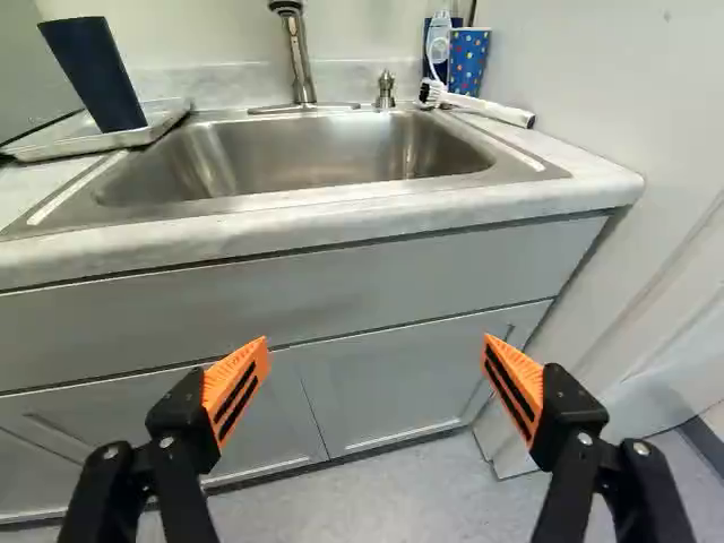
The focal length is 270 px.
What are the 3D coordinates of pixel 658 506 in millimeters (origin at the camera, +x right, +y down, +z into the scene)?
(90, 70, 80)

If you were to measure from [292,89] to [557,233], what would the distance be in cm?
68.9

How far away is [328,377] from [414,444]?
561mm

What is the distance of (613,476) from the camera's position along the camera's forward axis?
10.0cm

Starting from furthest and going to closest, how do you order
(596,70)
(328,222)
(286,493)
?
(286,493), (596,70), (328,222)

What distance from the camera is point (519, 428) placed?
0.134 meters

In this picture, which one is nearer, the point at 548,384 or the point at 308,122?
the point at 548,384

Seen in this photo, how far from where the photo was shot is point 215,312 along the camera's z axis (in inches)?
13.30

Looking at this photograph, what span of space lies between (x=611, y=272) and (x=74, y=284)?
687mm

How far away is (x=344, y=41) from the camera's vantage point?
0.656m

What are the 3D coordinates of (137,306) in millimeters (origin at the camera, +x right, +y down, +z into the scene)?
(-265, 27, 303)

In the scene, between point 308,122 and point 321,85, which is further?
point 321,85

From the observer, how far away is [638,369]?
0.417 meters

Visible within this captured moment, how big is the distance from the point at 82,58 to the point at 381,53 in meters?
0.608

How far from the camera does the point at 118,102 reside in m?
0.424

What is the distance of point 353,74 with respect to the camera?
68.1 centimetres

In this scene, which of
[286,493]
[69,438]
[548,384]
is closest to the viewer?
[548,384]

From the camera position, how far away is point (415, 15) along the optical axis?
2.135 feet

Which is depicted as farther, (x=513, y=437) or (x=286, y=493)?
(x=286, y=493)

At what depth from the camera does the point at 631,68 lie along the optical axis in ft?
1.095

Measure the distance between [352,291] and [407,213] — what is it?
0.424ft

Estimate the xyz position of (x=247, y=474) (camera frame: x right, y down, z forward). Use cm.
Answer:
(-34.1, 52.4, 73.2)

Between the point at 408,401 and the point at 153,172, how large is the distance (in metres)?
0.700
